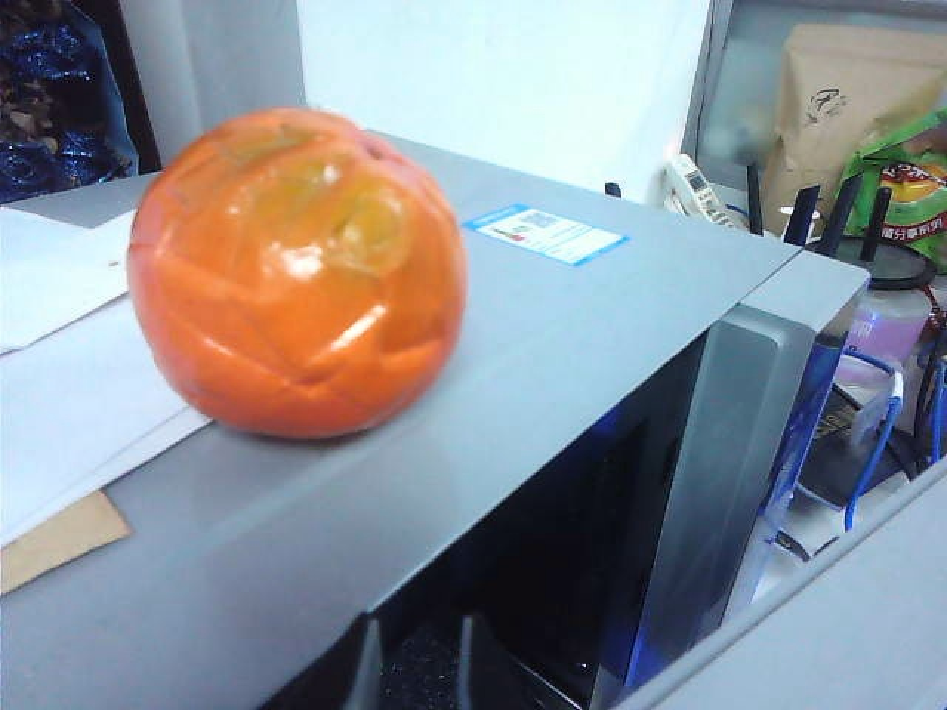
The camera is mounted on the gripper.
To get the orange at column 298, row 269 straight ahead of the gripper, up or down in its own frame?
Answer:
up
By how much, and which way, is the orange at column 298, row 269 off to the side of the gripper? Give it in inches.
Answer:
1 inch left
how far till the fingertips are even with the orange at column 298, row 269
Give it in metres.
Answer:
~0.06 metres
